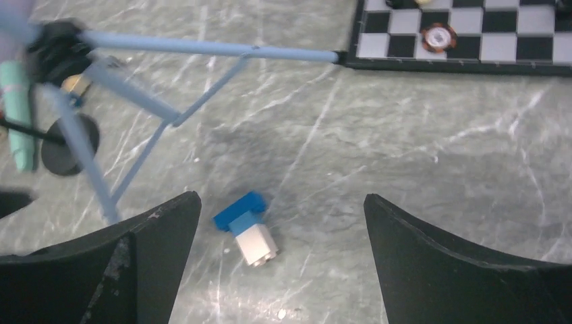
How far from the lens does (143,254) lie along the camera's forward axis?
0.307ft

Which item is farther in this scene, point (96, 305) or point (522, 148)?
point (522, 148)

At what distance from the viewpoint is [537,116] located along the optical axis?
33.1 centimetres

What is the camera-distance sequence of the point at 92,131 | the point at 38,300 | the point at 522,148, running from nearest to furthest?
the point at 38,300 < the point at 522,148 < the point at 92,131

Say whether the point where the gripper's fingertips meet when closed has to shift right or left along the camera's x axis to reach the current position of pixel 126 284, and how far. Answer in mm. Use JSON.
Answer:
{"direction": "left", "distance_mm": 42}

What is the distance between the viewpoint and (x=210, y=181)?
1.399 ft

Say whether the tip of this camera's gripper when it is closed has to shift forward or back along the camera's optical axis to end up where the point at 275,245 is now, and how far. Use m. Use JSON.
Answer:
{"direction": "forward", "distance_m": 0.216}

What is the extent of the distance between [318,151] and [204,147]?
176mm

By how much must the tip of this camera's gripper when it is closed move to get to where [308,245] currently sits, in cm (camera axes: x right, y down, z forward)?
(2.7, 8.7, 21.7)

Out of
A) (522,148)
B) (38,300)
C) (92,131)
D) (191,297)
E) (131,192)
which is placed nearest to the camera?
(38,300)

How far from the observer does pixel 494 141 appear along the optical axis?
0.337m

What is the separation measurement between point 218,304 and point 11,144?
48.4cm

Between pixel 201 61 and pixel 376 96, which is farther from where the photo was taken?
pixel 201 61

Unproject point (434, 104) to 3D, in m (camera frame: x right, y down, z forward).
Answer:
(0.179, -0.070, 0.366)

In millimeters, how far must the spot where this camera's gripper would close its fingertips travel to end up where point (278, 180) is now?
249

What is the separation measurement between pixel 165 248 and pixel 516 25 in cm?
43.5

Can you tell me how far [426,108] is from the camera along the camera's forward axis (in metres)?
0.368

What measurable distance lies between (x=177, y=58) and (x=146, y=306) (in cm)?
48.9

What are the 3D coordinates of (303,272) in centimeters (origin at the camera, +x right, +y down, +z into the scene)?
(1.5, 13.7, 36.0)

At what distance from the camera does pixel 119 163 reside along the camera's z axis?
1.585 feet

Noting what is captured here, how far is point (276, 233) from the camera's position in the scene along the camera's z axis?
0.382m

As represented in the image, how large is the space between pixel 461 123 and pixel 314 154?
18.3cm

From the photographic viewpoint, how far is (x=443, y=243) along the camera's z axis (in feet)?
0.266

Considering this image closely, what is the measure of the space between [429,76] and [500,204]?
0.175 metres

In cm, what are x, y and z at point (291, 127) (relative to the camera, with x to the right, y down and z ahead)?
(0.0, -4.7, 41.3)

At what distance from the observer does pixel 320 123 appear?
40.2cm

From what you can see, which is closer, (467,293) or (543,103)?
(467,293)
